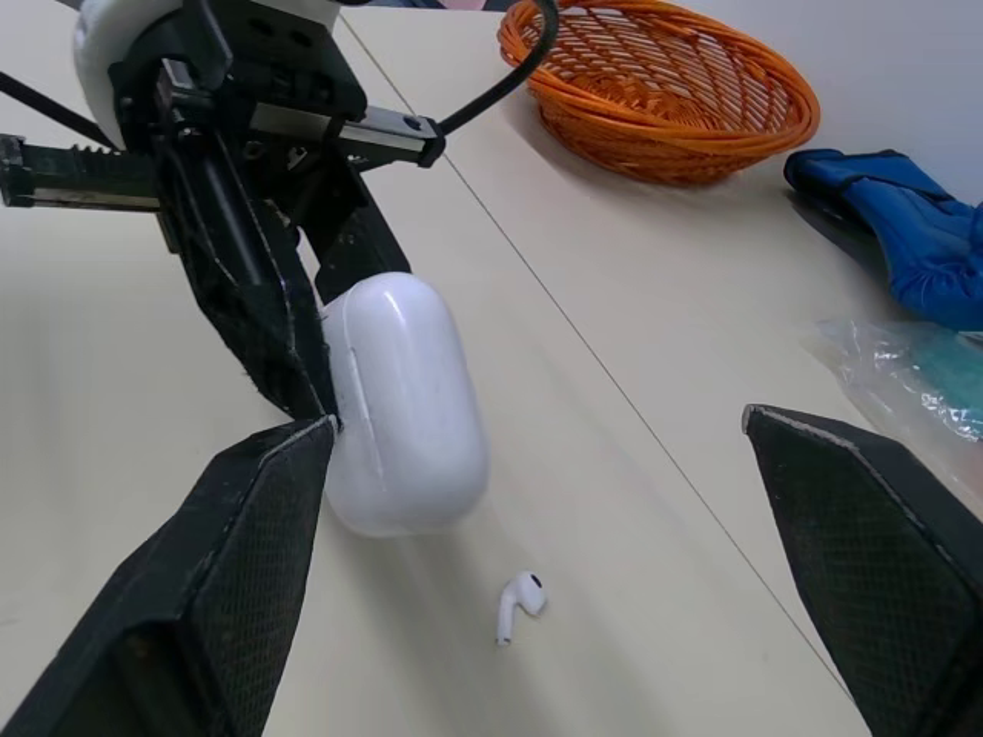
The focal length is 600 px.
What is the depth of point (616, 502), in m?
0.299
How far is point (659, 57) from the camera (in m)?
0.617
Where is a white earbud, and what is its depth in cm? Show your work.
Pixel: (524, 591)
Edges: (497, 623), (541, 582)
Apparent size = √((541 − 497)² + (623 − 582)²) = 60 px
Physical size ≈ 2.6 cm
Distance from the camera = focal length × physical size / apparent size = 600 × 2.6 / 60 = 26.0 cm
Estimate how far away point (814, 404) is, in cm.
37.9
